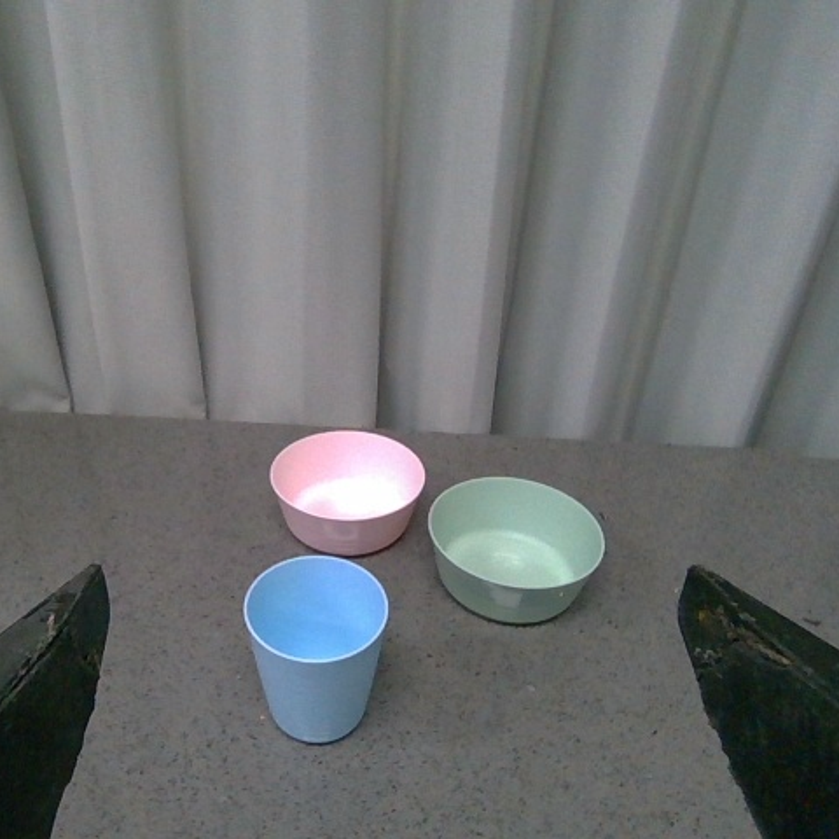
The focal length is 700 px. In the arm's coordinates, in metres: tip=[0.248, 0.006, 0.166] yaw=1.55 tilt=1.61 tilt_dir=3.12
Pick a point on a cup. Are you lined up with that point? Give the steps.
Cup: pixel (315, 610)
Where the gripper would land if lowered vertically: below the image
Offset right in the image ≈ -0.020 m
Offset up in the image ≈ 0.236 m
Image right, in the arm's axes = (cos(yaw), sin(yaw)) = (cos(1.55), sin(1.55)) = (0.021, 1.000)
Image up, in the arm's axes = (-sin(yaw), cos(yaw)) = (-1.000, 0.021)
Move = offset right * image right + offset up * image up = -0.020 * (0.021, 1.000) + 0.236 * (-1.000, 0.021) = (-0.236, -0.015) m
New position = tip + move = (0.248, 0.006) + (-0.236, -0.015) = (0.012, -0.009) m
Distance to move = sqrt((-0.236)^2 + (-0.015)^2) = 0.236 m
Lined up (within 0.02 m)? 0.236 >= 0.02, so no
